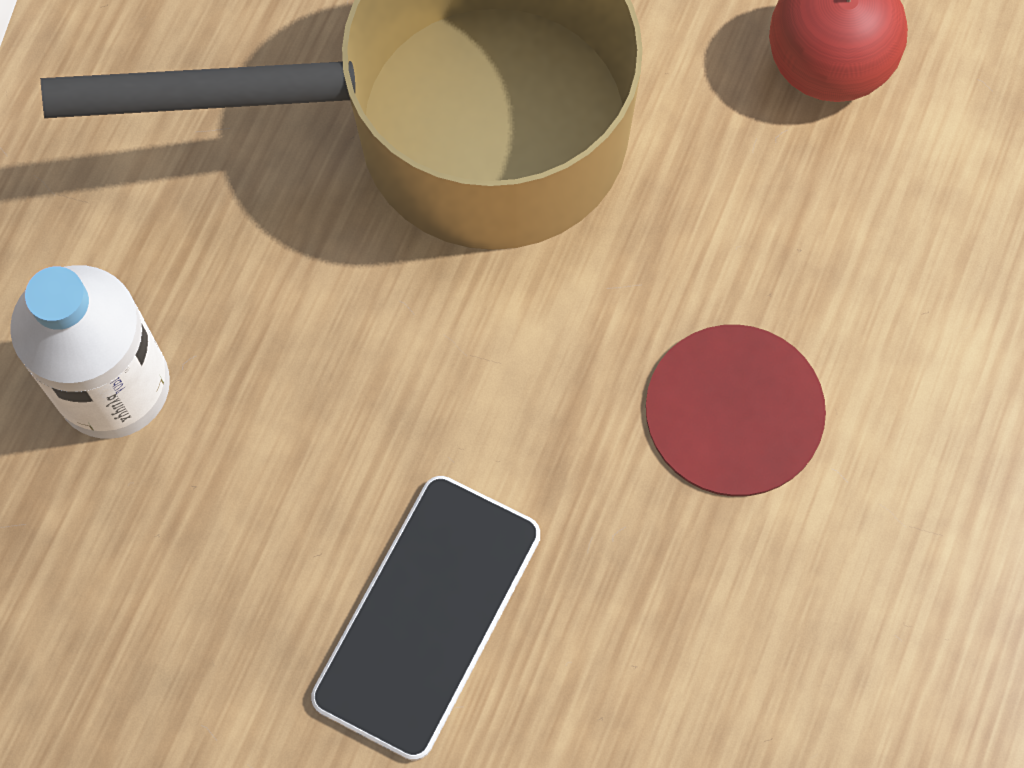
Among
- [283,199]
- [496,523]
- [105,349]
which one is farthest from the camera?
[283,199]

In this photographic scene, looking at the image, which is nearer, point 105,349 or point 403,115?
point 105,349

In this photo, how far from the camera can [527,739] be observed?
3.355 feet

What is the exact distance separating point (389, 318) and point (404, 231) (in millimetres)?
57

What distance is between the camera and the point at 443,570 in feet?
3.429

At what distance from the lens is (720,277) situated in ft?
3.645

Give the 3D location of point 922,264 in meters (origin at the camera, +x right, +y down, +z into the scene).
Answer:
(0.245, -0.071, 1.113)

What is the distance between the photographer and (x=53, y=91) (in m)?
1.015

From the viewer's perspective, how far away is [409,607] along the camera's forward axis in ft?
3.407

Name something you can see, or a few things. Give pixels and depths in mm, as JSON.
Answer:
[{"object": "pot", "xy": [444, 107], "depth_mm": 1144}, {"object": "bottle", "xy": [90, 350], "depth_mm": 979}]

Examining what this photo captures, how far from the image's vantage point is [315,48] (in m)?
1.163

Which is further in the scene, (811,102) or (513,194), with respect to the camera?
(811,102)

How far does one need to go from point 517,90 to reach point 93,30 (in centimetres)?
26.9

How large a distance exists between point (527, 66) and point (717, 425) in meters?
0.257

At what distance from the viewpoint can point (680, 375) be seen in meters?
1.087

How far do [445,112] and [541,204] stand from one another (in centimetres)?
11.7

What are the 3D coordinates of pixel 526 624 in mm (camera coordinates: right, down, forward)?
(8, 135, 1043)

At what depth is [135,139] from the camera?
1143mm
